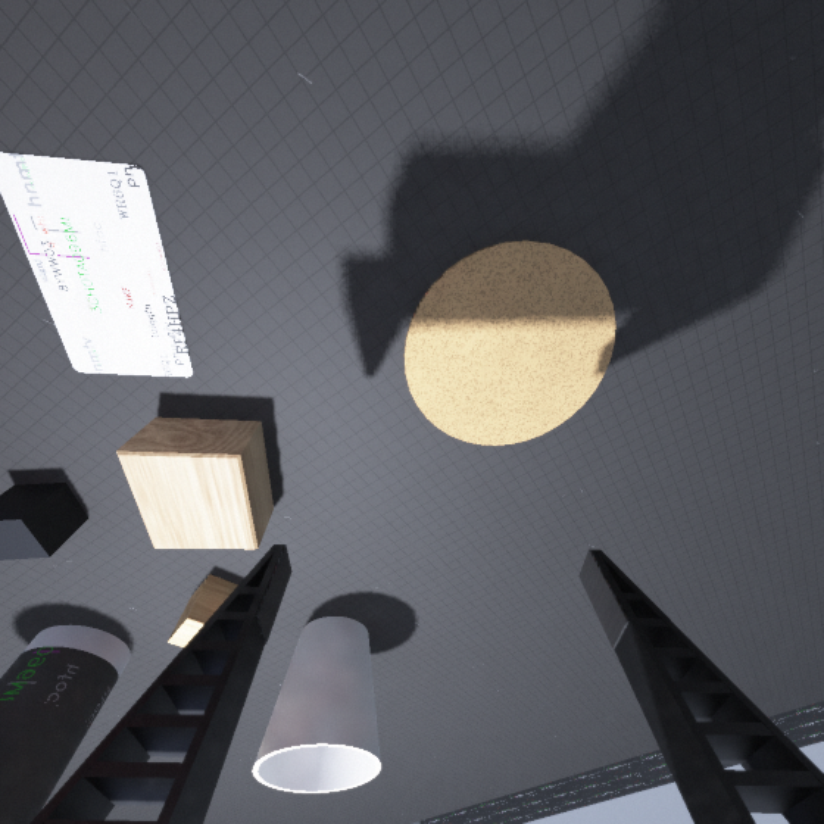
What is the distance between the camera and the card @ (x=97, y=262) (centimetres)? 14.5 centimeters
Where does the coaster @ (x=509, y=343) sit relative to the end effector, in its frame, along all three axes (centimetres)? Right: 3.9 centimeters, then up: 4.9 centimeters, then forward: 8.5 centimeters
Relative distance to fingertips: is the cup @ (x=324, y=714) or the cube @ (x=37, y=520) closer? The cup
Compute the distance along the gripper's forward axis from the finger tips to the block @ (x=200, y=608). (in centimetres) 5.6 centimeters
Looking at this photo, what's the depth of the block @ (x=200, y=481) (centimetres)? 16.4 centimeters
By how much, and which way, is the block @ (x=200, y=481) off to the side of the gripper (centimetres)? Left: 10.8 centimeters
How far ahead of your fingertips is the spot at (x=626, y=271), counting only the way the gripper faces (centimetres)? 9.3 centimeters
